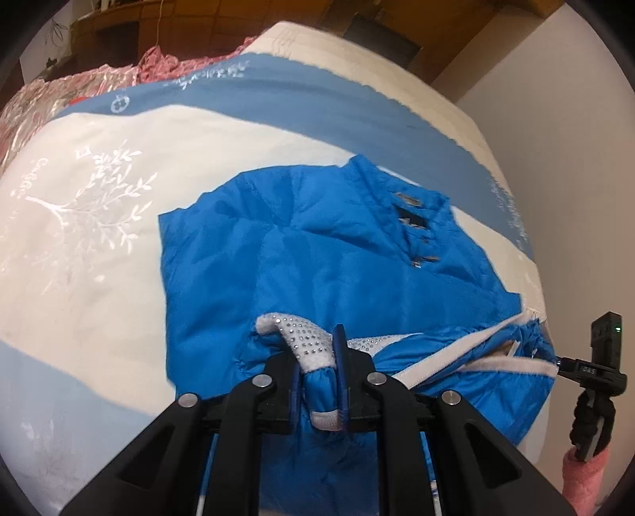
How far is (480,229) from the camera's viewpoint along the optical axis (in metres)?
0.41

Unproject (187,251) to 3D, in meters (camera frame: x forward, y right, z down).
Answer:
(0.147, -0.086, -0.014)

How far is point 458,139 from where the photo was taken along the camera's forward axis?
1.853ft

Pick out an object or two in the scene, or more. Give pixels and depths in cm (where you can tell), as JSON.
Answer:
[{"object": "bright blue padded jacket", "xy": [317, 254], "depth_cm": 19.3}, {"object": "pink wrap", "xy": [583, 479]}, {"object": "bed cover", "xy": [99, 222]}]

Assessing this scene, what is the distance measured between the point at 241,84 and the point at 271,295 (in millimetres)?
343

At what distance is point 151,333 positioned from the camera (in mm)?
161

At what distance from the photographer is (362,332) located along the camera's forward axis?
0.19 meters

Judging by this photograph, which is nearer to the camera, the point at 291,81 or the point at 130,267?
the point at 130,267

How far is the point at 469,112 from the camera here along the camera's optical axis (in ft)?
4.45

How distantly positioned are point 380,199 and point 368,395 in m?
0.25

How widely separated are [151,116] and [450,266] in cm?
44.8

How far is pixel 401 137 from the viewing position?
39.6 centimetres

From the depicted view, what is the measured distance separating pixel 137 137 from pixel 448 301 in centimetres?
41.4

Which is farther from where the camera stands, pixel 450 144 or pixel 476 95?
pixel 476 95

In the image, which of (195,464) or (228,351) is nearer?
(195,464)

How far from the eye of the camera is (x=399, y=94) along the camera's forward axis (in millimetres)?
505

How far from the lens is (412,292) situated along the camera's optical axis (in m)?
0.22

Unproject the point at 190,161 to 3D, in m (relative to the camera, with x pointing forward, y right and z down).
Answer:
(0.218, -0.135, -0.117)
